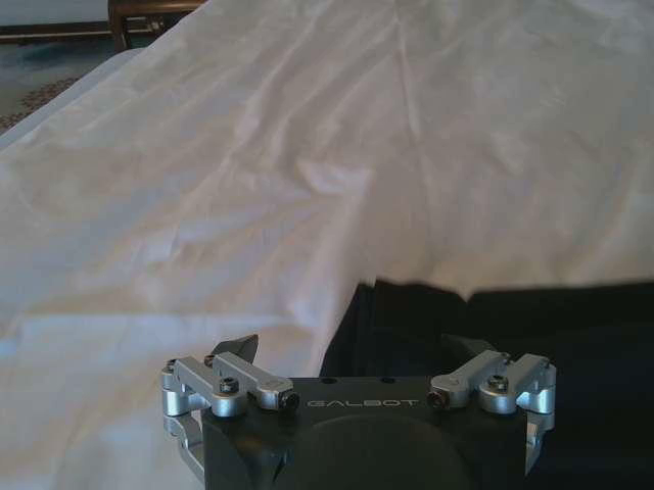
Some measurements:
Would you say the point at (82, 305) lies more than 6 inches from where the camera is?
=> yes
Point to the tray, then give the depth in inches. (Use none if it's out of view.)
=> none
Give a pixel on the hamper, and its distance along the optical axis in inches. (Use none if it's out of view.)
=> none
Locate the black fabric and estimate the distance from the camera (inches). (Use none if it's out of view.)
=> (531, 338), 9.5 inches
